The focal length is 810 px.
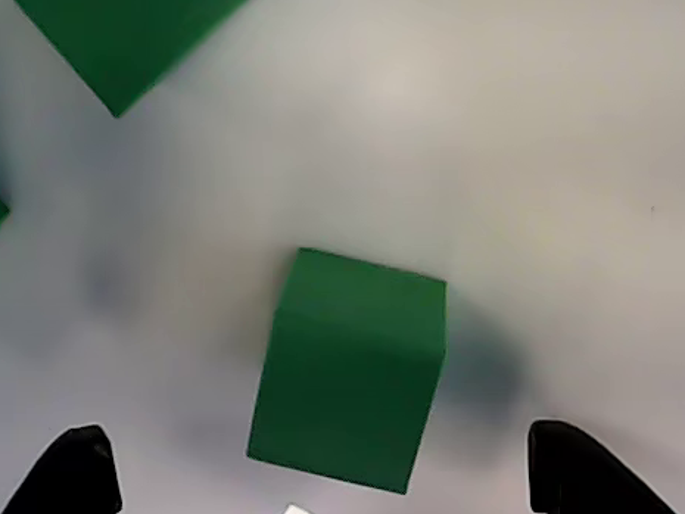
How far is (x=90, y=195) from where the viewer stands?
0.110 metres

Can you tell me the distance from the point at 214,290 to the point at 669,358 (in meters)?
0.068

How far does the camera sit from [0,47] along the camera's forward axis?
10.2 cm

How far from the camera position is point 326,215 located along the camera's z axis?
110mm

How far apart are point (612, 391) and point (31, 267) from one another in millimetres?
90

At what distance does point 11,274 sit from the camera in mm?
115

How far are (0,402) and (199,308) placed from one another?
0.043 m

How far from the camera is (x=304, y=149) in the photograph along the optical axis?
0.352ft

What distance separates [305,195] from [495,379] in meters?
0.039

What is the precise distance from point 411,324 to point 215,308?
1.27 inches

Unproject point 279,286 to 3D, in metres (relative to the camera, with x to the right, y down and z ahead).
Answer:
(-0.009, 0.004, 0.113)

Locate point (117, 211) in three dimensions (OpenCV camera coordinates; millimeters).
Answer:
(-32, -6, 111)

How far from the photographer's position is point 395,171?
10.8cm

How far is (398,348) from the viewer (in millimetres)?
93

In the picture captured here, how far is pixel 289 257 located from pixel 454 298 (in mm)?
24

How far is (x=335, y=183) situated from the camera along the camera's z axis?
0.109 meters

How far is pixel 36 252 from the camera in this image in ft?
0.371

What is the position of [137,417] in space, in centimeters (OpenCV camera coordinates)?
(-3.3, 2.5, 12.2)
